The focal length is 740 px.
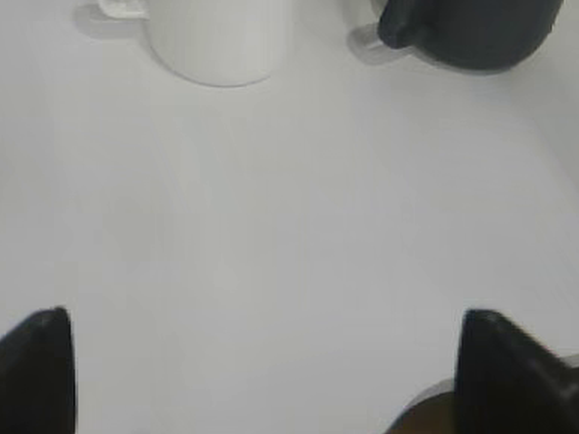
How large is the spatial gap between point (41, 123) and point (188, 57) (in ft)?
0.283

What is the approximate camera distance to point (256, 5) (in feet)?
1.228

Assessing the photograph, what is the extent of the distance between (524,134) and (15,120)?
0.277 m

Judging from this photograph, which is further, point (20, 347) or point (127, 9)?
point (127, 9)

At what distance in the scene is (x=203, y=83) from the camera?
0.409 metres

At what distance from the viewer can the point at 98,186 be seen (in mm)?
357

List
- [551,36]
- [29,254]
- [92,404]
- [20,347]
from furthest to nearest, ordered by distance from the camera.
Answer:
[551,36], [29,254], [92,404], [20,347]

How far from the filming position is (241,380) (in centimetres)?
30.7

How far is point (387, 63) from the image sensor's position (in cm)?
44.3

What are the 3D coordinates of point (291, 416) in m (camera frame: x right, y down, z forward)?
(0.000, 0.079, 0.301)

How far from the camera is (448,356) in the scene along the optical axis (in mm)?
328

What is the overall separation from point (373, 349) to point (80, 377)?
123 mm

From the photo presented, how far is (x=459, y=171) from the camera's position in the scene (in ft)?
1.300

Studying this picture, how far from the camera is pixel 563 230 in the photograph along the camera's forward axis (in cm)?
38.0

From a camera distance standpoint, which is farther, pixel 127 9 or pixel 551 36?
pixel 551 36

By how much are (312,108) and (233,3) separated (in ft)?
0.247

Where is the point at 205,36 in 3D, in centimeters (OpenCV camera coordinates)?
(-4.5, -9.6, 38.6)

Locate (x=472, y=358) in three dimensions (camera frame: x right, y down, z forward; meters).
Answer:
(0.027, 0.021, 0.113)

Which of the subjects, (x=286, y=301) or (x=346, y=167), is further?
(x=346, y=167)

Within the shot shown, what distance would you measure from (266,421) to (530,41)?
0.885 feet

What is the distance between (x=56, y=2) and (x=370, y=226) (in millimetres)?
238

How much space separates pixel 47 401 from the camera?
0.106 meters

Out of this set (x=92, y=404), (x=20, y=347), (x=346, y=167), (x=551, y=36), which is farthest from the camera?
(x=551, y=36)
